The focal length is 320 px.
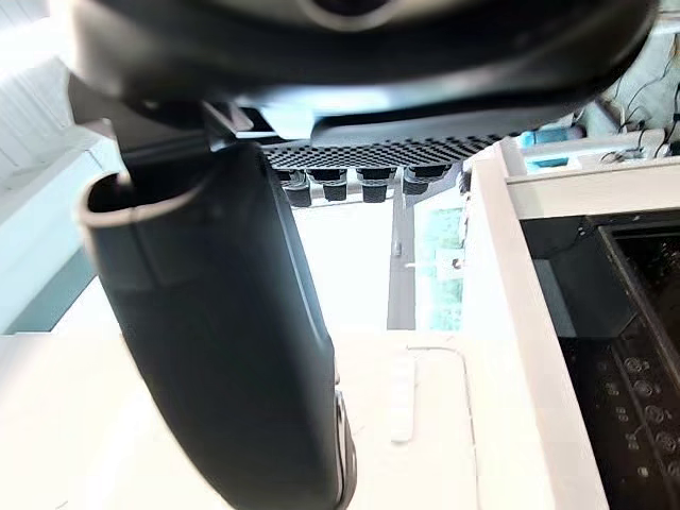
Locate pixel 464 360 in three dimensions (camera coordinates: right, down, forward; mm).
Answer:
(332, 287, 908)

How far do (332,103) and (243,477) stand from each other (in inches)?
2.96

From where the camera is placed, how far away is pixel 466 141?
66 millimetres

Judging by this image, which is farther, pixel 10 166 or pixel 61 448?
pixel 10 166

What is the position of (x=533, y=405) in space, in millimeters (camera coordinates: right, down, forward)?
(183, 144, 316)

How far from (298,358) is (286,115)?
0.147ft

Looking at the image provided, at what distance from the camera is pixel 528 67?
0.044m

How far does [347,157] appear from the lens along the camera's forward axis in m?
0.085

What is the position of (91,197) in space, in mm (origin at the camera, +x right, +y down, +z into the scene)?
(-40, -10, 49)

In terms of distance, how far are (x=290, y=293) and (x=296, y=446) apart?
33mm

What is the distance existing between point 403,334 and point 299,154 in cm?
100.8

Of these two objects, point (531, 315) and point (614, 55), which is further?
point (531, 315)

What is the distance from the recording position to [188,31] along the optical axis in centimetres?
4.1

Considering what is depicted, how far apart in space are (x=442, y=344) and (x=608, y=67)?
101.2 cm

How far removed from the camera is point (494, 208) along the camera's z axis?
0.512m

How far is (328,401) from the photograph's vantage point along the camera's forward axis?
72 mm

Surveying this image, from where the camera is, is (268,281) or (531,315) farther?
(531,315)

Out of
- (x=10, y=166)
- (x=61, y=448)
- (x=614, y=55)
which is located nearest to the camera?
(x=614, y=55)

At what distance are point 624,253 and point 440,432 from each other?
0.596 m

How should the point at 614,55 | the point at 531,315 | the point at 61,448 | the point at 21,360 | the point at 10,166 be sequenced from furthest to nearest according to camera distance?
the point at 10,166 > the point at 21,360 > the point at 61,448 > the point at 531,315 > the point at 614,55

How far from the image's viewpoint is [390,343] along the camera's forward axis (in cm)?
102.2

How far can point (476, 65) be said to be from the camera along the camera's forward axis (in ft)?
0.142

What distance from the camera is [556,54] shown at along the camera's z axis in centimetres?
4.3
